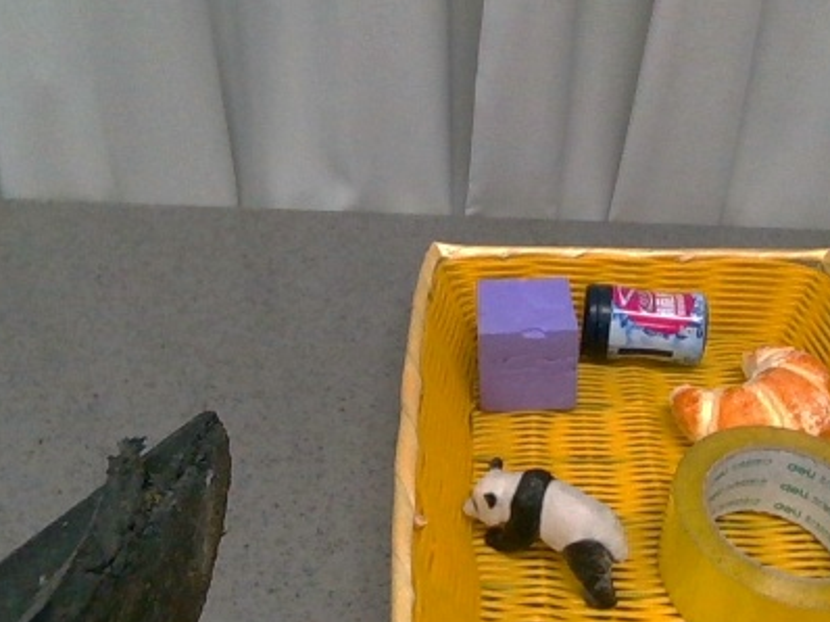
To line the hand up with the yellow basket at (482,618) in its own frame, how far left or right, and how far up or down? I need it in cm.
Left 1.5 centimeters / down 25.6 centimeters.
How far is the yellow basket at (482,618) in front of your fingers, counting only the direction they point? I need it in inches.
7.0 inches.
